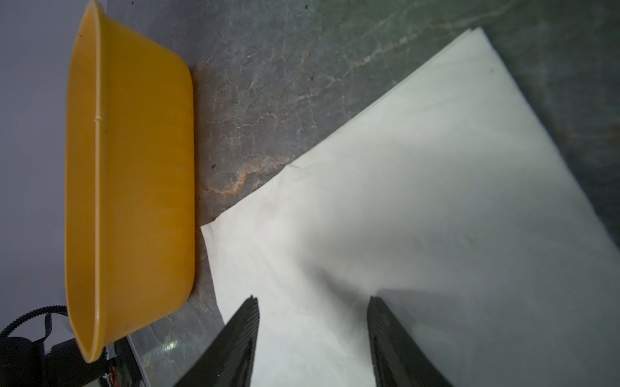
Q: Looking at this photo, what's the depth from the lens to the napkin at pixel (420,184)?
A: ~8.4 centimeters
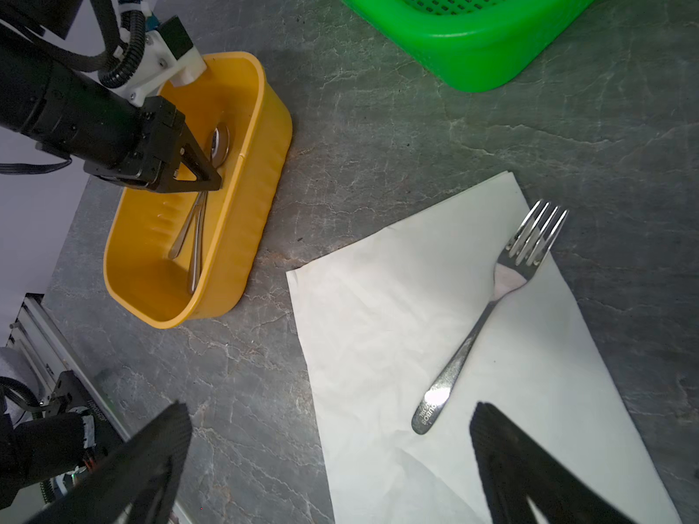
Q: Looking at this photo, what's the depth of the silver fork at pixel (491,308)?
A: ~20.5 centimeters
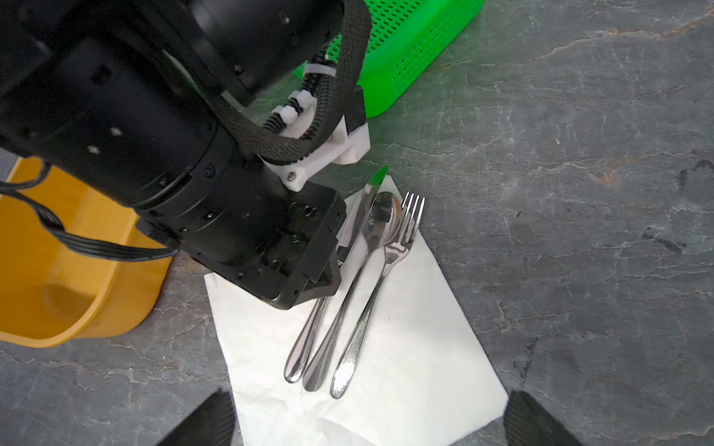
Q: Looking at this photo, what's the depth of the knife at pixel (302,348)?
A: ~26.2 centimeters
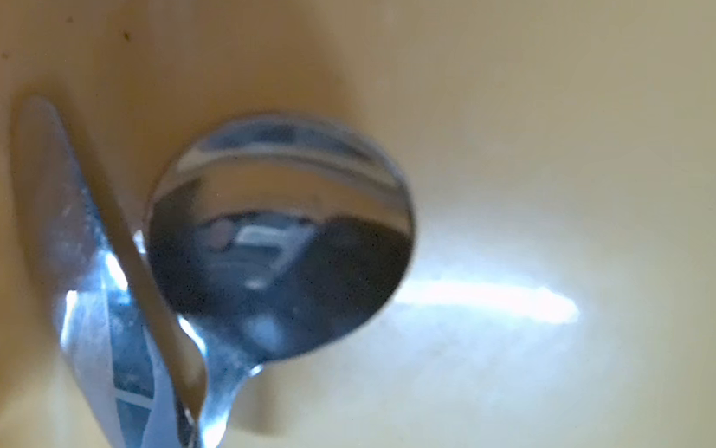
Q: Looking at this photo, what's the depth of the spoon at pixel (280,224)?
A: ~7.5 centimeters
